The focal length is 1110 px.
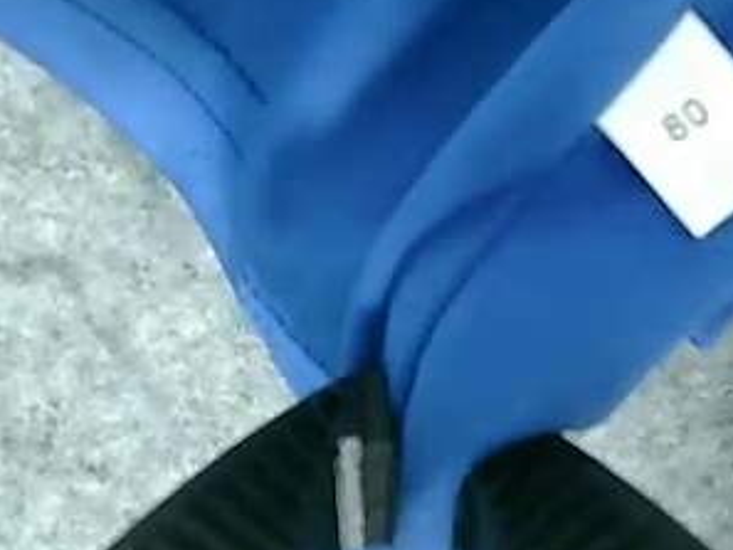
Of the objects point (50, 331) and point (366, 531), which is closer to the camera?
point (366, 531)

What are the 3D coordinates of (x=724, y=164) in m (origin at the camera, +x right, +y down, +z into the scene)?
(0.041, -0.013, 0.126)

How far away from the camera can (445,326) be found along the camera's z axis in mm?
126

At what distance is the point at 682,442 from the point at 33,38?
4.96 inches

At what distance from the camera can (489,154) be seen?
120 millimetres

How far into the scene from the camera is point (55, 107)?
146 millimetres

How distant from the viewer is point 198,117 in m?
0.131

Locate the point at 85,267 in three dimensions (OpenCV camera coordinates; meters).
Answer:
(-0.039, -0.001, 0.161)

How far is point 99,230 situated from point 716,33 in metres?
0.087

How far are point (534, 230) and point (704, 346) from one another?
66 millimetres

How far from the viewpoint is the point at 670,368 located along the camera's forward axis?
7.15 inches

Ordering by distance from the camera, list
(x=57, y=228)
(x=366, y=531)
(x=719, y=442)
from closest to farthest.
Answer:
(x=366, y=531)
(x=57, y=228)
(x=719, y=442)

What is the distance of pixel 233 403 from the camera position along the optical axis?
17.8cm

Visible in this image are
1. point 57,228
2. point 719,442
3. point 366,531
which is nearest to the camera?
point 366,531

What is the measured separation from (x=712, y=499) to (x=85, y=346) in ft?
0.371

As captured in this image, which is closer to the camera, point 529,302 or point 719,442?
point 529,302

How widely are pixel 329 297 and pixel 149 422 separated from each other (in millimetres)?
53

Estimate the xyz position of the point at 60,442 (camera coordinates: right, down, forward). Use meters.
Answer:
(-0.047, 0.026, 0.179)

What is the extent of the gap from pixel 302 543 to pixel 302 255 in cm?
4.2

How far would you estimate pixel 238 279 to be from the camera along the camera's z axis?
0.499ft

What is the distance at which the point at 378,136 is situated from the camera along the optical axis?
0.130 meters

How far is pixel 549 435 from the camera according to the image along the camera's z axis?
130 mm

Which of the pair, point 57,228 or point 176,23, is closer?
point 176,23
